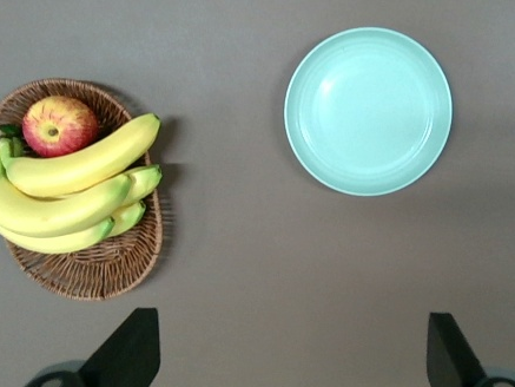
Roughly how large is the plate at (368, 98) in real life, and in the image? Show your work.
Actual span ≈ 19.9 cm
Edge pixels: (368, 27), (368, 195)
Apparent span = 195 − 27 = 168 px
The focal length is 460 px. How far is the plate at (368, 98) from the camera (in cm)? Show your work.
Depth = focal length × actual span / apparent span = 460 × 19.9 / 168 = 54.5 cm
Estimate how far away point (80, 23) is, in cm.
55.2
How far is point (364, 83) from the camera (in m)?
0.553
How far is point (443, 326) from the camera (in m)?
0.137
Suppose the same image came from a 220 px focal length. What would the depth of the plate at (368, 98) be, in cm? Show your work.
Depth = focal length × actual span / apparent span = 220 × 19.9 / 168 = 26.1 cm
